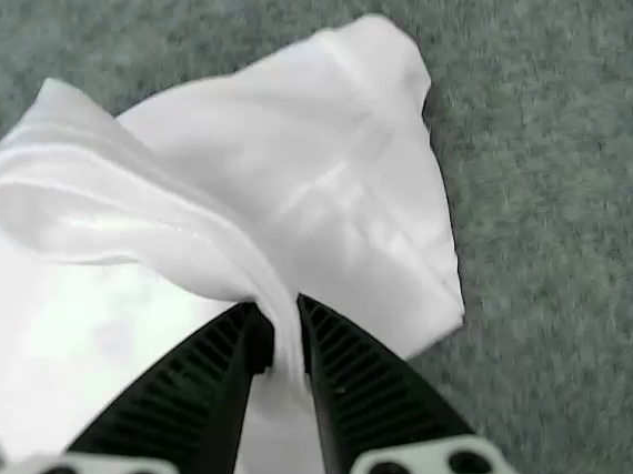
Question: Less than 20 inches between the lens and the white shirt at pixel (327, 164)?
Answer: Yes.

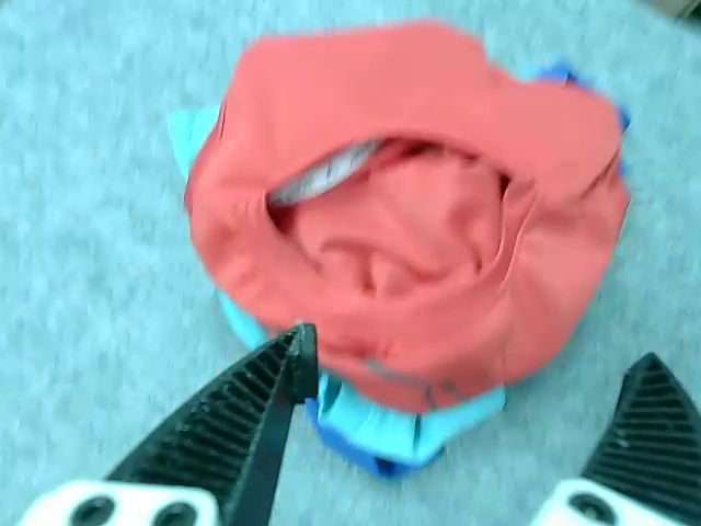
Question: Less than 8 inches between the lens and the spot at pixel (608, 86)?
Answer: No.

